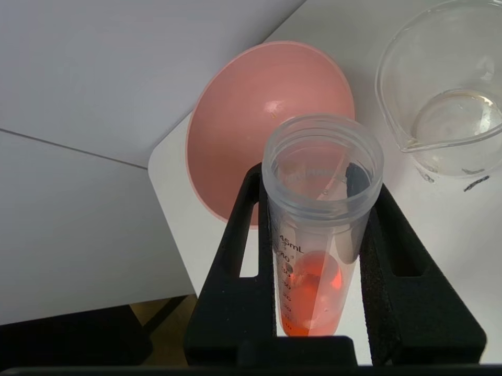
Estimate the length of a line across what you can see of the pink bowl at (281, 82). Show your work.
Actual size ≈ 14.6 cm
Edges: (188, 173), (330, 59)
Apparent size = √((330 - 188)² + (173 - 59)²) = 182 px
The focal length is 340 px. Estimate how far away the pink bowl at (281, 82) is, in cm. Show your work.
Depth = focal length × actual size / apparent size = 340 × 14.6 / 182 = 27.3 cm
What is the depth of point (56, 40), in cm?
26.7
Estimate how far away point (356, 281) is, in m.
0.29
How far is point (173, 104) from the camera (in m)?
0.38
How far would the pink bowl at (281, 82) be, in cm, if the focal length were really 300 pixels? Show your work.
Depth = focal length × actual size / apparent size = 300 × 14.6 / 182 = 24.1 cm
